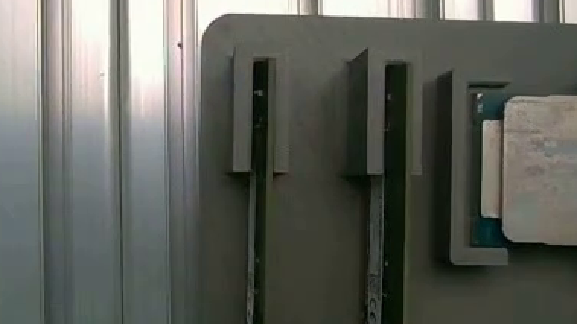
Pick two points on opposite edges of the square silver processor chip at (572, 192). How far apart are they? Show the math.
Real size ≈ 4.3 cm
Opposite edges: (572, 96), (572, 245)
Size in pixels = 245 - 96 = 149 px
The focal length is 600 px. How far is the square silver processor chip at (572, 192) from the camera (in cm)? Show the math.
Distance = focal length · real size / size in pixels = 600 · 4.3 / 149 = 17.3 cm
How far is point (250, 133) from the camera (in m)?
0.166
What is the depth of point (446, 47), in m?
0.186
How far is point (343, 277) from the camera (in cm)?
18.4
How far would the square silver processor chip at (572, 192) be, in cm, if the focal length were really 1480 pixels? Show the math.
Distance = focal length · real size / size in pixels = 1480 · 4.3 / 149 = 42.7 cm
